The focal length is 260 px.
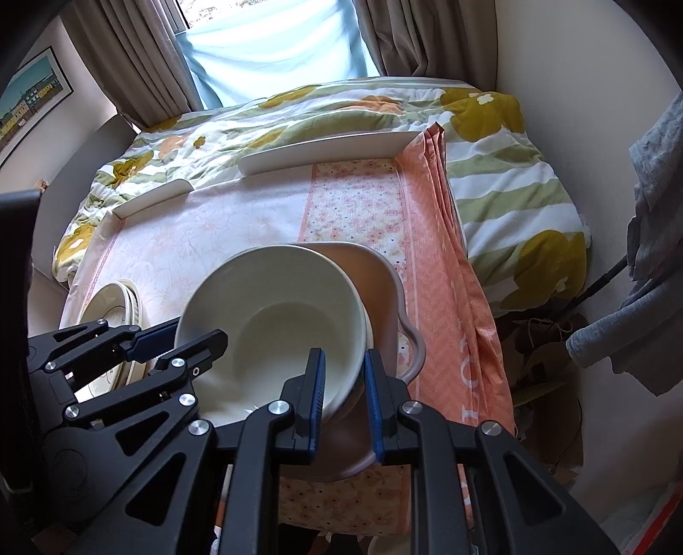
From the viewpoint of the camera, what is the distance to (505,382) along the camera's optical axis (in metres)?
0.138

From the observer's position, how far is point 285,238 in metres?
0.273

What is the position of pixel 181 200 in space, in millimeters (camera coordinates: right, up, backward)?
(-265, 149, -356)

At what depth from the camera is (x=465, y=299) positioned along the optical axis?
0.167 metres

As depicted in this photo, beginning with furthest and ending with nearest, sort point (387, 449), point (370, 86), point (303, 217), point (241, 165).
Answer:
point (370, 86) > point (241, 165) > point (303, 217) > point (387, 449)

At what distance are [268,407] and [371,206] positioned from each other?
231 millimetres

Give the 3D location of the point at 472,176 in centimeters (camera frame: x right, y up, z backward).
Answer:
(27.7, 24.4, -47.4)

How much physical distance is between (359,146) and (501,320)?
0.521 metres

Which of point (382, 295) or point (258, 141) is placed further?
point (258, 141)

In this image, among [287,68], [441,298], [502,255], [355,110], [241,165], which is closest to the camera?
[441,298]

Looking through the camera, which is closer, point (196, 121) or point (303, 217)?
point (303, 217)

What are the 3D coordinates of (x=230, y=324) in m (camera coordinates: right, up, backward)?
(-0.071, -0.021, -0.156)

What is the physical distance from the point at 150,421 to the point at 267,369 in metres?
0.093

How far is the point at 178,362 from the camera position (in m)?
0.103

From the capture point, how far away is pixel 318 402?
0.086m

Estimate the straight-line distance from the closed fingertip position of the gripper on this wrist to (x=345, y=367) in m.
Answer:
0.009

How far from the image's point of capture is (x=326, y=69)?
100.7 cm

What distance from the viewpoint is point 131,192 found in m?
0.762

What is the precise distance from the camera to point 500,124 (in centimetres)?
46.4

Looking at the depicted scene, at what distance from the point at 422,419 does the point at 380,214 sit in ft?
0.713

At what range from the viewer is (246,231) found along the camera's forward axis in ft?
0.951

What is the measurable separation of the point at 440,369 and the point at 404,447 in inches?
4.80

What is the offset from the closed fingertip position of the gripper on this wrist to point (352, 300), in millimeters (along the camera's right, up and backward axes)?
(4, 32, -3)

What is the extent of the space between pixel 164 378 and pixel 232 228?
24.5 cm

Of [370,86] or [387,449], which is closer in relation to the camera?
[387,449]

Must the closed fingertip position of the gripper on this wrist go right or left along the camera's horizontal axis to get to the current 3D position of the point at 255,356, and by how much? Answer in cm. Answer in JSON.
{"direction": "left", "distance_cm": 5.7}

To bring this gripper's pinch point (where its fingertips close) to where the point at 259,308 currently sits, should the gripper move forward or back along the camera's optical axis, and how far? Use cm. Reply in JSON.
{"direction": "forward", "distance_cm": 3.7}
